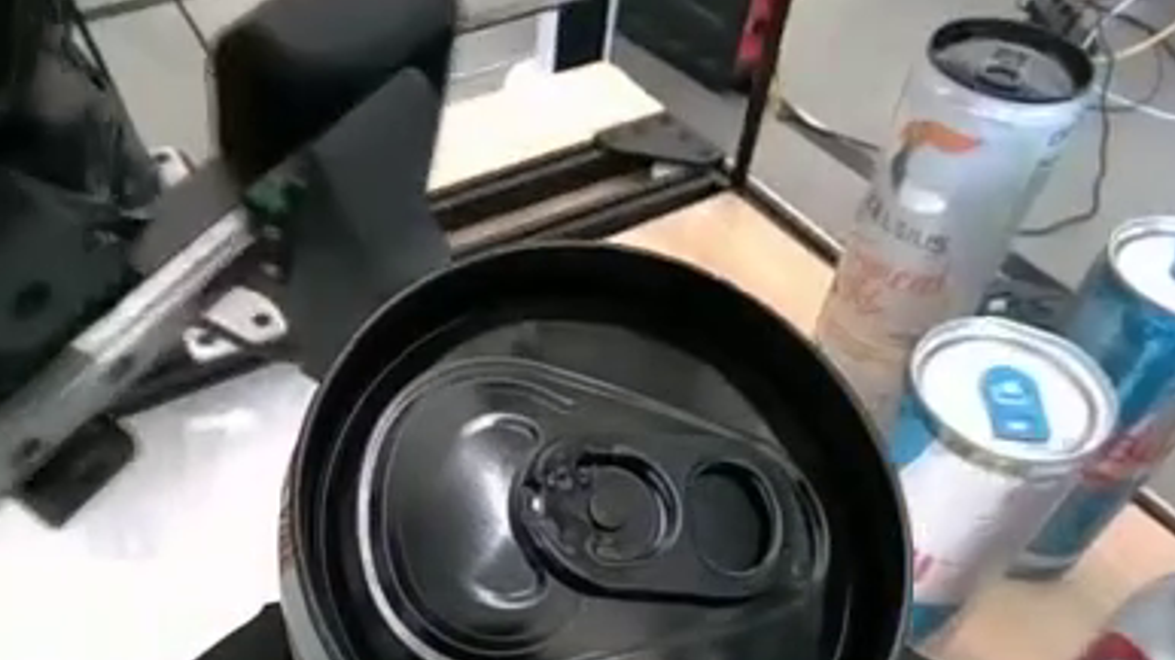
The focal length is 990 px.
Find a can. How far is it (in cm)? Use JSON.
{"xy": [1003, 77], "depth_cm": 34.8}
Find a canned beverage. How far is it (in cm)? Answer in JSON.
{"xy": [1003, 430], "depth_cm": 26.7}
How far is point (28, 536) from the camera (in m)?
0.45
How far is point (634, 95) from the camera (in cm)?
69.3
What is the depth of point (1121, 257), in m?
0.32
